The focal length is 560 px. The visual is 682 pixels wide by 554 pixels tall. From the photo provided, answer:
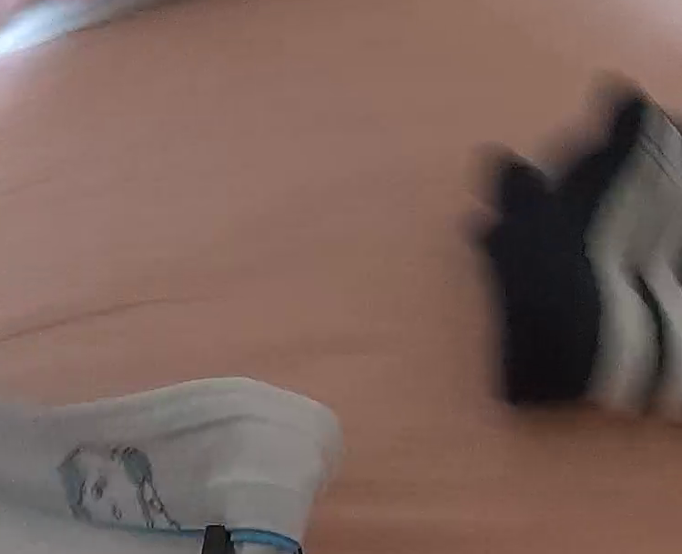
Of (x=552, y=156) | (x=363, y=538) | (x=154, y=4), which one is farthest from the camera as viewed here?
(x=154, y=4)

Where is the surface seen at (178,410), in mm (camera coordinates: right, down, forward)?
(-38, 31, 126)

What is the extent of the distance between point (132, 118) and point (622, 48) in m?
0.28

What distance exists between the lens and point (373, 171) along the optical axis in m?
0.22

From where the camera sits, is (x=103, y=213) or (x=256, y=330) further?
(x=103, y=213)

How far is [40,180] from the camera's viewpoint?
0.30 metres

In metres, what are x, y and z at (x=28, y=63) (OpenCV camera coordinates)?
(-0.321, -0.251, 0.514)

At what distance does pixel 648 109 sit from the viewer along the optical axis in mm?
162

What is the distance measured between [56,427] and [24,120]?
13.64 inches

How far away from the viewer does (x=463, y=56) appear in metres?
0.28

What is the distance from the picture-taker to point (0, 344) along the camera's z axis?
20.6cm

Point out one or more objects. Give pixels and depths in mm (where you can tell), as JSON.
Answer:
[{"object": "white printed garment", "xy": [36, 508]}, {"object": "peach bedsheet", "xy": [210, 216], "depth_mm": 227}]

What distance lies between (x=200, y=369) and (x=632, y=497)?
131 millimetres

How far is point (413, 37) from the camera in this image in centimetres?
30.5

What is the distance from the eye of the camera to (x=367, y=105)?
0.26m

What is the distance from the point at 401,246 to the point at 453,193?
1.30 inches

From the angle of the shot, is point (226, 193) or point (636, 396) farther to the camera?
point (226, 193)

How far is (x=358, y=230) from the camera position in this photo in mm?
201
